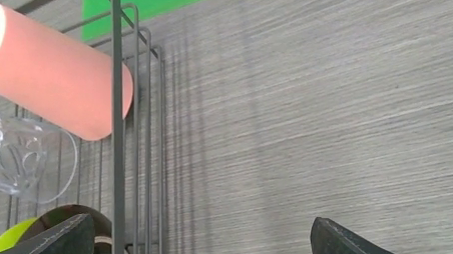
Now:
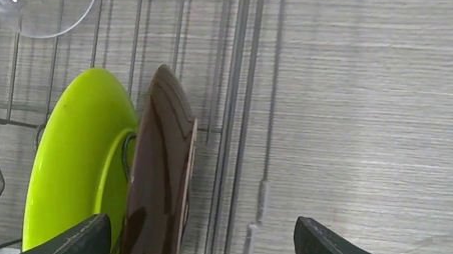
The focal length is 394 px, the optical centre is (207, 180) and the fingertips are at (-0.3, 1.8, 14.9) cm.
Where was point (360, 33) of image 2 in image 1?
[261, 136]
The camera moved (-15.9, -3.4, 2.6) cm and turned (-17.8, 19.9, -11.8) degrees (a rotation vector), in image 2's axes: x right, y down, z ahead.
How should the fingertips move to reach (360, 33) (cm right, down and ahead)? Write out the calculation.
In image 1: (261, 136)
Lens distortion: small
Without the rotation = (261, 136) rotated by (17.8, -19.9, 11.8) degrees = (144, 0)
Disparity in x = 144 - 360 = -216 px
Pixels from centre = 144 - 207 = -63 px
Depth = (focal length × move right - pixels from centre × move ahead) / disparity = (394 × (-15.9) - (-63) × 2.6) / (-216) = (-6264.6 - (-163.8)) / (-216) = -6100.8 / (-216) = 28.2 cm
Right of the camera ≈ 11.0 cm
Down from the camera ≈ -10.7 cm
Offset = (right, down, depth) - fingertips = (11.0, -10.7, 28.2) - (-0.3, 1.8, 14.9) = (11.3, -12.5, 13.3) cm
Between the fingers? no
